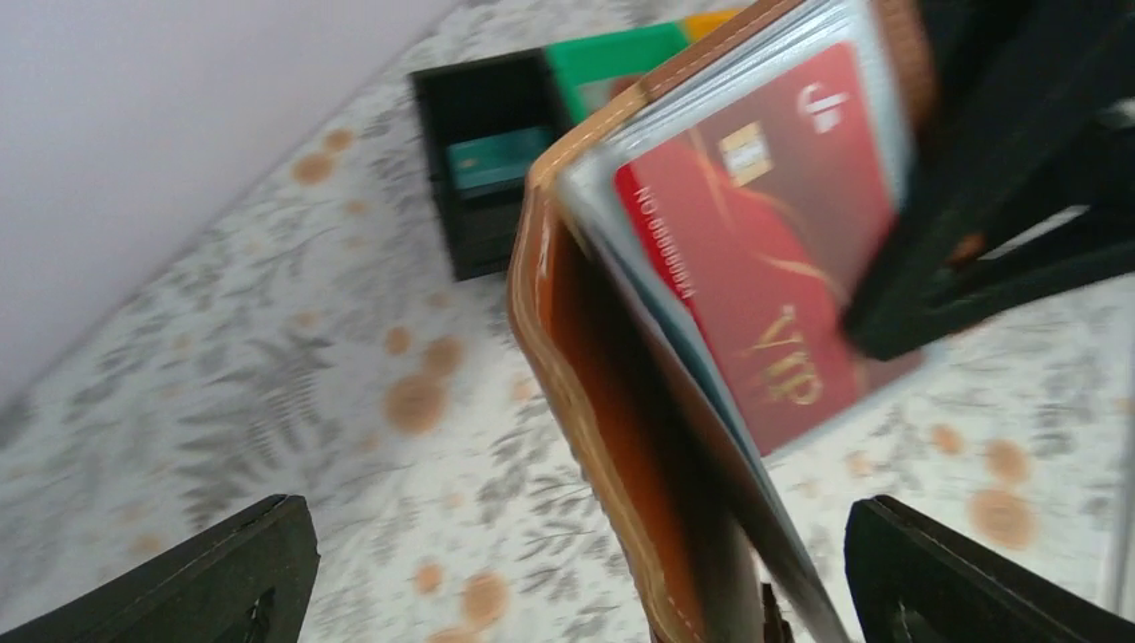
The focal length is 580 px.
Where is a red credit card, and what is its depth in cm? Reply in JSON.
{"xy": [754, 197], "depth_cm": 11.8}
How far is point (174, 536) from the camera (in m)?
0.381
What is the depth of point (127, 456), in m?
0.409
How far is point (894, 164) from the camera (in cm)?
12.4
